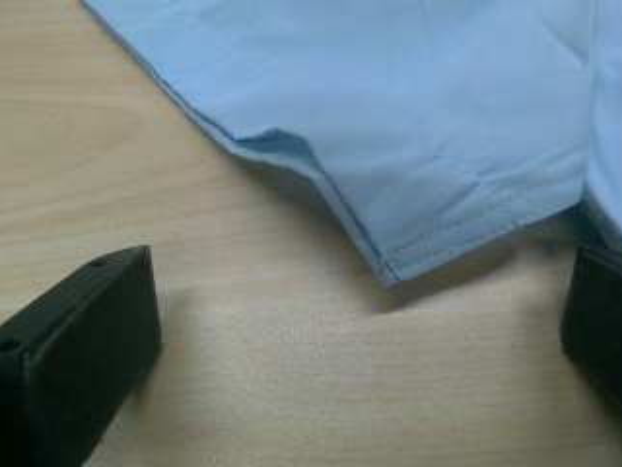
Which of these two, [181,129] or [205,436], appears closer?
[205,436]

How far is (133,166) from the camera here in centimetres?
12.2

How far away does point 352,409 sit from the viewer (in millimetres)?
91

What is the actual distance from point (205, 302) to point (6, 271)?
0.053m

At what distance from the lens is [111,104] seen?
13.4 centimetres

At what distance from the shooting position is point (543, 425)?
0.089 metres

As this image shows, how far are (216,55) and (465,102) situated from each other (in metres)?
0.082

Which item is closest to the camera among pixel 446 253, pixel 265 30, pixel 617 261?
pixel 617 261

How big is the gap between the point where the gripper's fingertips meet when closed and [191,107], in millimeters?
68

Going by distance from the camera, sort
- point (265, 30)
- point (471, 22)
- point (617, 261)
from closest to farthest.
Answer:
point (617, 261), point (471, 22), point (265, 30)

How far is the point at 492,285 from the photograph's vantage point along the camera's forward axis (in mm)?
103

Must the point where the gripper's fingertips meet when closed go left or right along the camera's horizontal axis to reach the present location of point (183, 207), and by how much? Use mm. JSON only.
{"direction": "left", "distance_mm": 46}

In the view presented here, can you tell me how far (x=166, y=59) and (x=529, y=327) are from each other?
0.436 feet

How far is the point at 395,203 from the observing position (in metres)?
0.084

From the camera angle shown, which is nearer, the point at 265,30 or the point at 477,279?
the point at 477,279

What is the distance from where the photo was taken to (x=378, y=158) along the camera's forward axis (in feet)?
0.283

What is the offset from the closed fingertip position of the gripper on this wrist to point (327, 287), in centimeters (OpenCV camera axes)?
(-0.7, 0.6, -0.9)

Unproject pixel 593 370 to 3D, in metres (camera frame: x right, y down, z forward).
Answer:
(0.054, 0.026, 0.079)

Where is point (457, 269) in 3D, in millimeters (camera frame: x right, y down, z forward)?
(37, 9, 105)

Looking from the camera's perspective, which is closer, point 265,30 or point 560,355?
point 560,355

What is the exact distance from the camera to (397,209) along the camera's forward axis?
84 millimetres

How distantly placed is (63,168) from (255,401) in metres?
0.087

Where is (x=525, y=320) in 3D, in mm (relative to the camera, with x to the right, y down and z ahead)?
(51, 21, 99)

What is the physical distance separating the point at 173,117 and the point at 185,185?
26mm

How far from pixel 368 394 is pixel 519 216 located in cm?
5.0

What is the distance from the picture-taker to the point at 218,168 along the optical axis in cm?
12.1

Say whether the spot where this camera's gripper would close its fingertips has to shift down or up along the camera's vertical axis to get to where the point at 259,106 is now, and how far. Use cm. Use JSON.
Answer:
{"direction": "up", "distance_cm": 4.0}
